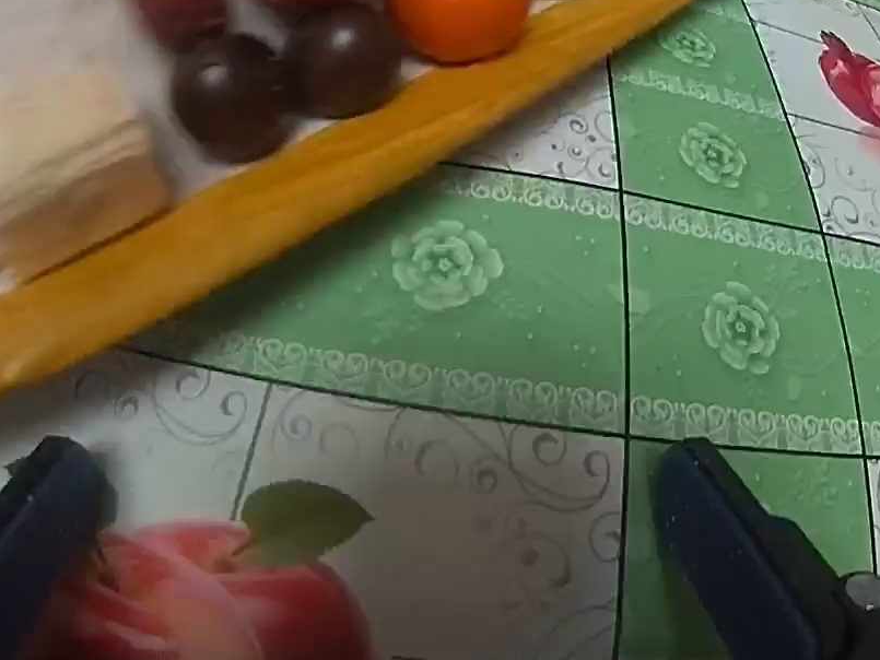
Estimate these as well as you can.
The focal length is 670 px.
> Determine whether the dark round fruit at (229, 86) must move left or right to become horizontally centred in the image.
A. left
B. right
B. right
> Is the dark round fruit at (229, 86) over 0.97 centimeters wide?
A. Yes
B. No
A. Yes
